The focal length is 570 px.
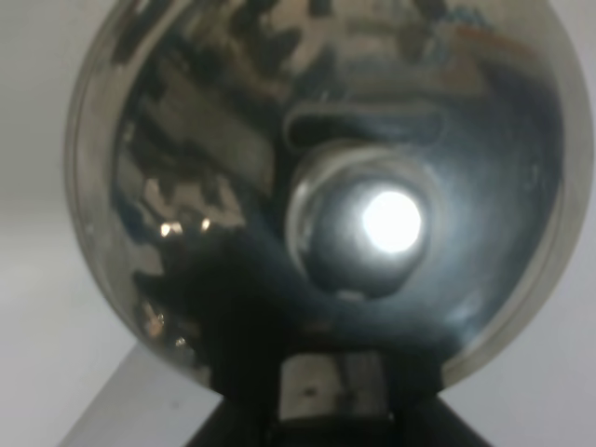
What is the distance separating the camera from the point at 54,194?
0.217m

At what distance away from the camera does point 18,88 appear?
6.75 inches

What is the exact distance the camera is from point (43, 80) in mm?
176

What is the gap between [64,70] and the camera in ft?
0.588
